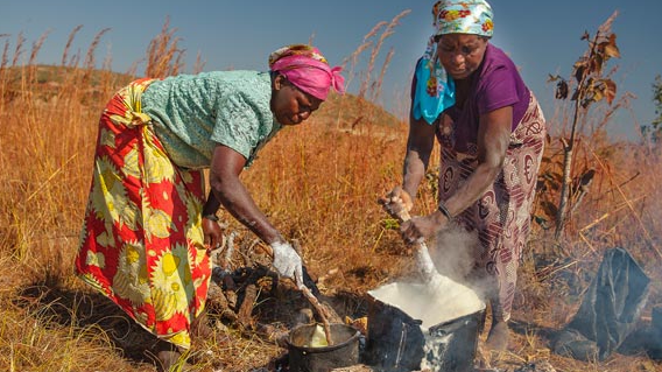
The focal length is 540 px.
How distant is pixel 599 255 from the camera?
13.5 feet

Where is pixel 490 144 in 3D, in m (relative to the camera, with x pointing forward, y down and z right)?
(2.38, -0.18, 0.69)

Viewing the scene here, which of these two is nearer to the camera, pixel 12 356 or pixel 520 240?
pixel 12 356

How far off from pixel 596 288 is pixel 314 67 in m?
2.13

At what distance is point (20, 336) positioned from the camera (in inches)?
97.5

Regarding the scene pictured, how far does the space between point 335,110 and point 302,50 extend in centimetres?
335

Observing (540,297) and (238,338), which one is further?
(540,297)

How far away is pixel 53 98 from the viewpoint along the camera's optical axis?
4.77 meters

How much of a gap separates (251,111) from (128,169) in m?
0.65

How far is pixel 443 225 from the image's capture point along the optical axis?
2.35 meters

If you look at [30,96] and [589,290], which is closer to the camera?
[589,290]

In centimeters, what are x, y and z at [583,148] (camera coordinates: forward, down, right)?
(450, -30, 206)

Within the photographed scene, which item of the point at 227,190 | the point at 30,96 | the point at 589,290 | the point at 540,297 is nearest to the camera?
the point at 227,190

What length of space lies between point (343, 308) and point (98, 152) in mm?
1787

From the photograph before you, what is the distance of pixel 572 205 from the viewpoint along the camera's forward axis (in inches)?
163

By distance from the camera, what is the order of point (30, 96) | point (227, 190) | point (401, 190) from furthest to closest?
point (30, 96), point (401, 190), point (227, 190)

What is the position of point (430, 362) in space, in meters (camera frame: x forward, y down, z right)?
(2.36, 0.76, 0.43)

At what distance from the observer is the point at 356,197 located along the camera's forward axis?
4.39 meters

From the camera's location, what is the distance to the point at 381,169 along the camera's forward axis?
15.1 feet

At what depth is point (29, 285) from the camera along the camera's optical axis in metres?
3.23

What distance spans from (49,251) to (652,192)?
4.84 metres

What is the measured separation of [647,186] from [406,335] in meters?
3.76

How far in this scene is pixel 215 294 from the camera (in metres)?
3.05
